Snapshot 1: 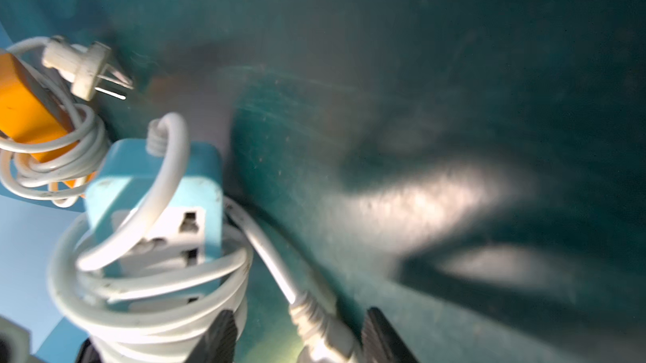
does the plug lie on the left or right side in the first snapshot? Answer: left
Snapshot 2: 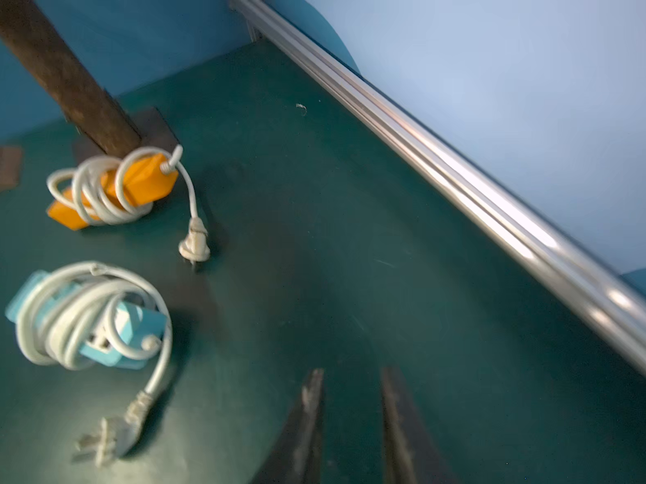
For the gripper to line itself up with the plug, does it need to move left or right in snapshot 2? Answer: left
